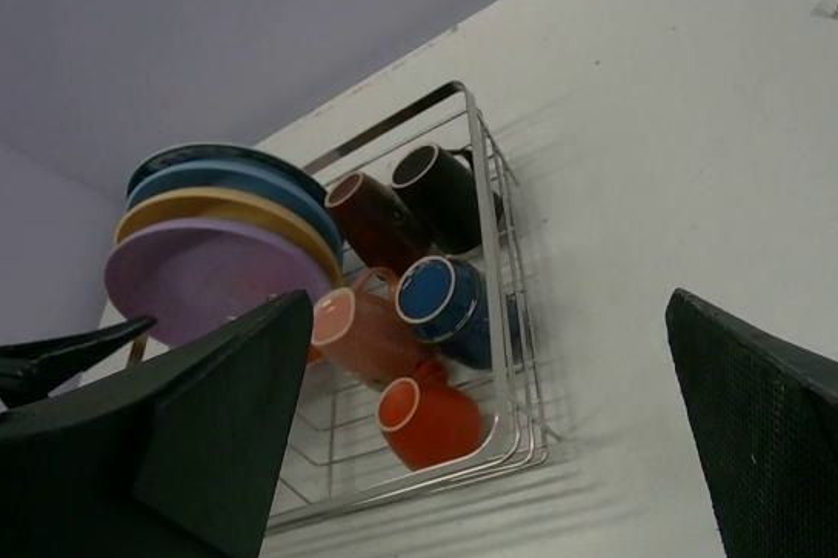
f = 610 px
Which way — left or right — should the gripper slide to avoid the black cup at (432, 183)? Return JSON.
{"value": "right"}
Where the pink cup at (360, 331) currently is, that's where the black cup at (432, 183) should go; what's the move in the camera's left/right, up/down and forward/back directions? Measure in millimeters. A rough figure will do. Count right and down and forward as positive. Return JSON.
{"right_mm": -46, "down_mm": 106, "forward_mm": -46}
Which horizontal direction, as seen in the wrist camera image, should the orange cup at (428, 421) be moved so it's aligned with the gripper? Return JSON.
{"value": "right"}
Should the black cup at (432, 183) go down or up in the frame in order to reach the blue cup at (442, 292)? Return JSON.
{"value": "down"}
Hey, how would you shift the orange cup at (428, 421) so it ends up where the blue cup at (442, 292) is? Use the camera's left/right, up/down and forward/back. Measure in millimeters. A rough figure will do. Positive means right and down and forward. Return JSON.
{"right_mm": 9, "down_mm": -84, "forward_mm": 6}
